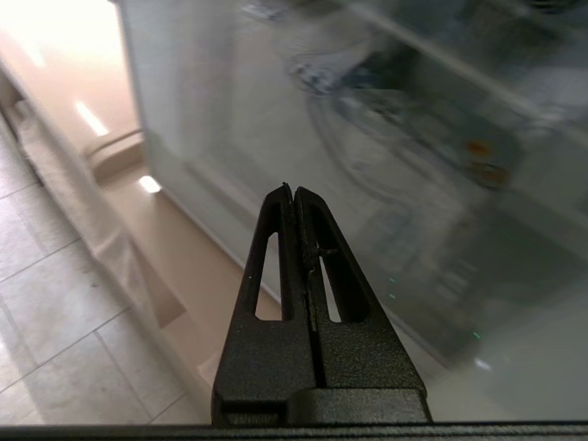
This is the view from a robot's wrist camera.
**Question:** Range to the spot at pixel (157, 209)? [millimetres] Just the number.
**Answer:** 424

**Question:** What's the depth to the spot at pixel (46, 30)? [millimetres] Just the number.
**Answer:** 580

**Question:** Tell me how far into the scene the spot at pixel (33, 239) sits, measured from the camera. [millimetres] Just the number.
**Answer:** 1192

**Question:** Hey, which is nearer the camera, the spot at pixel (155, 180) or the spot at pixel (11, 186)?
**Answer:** spot at pixel (155, 180)

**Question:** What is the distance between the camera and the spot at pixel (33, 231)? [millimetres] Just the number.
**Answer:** 1207

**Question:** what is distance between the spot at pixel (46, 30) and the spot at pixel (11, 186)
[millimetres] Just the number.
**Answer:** 929

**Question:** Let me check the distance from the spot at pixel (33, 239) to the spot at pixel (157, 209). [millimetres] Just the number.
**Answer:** 1021

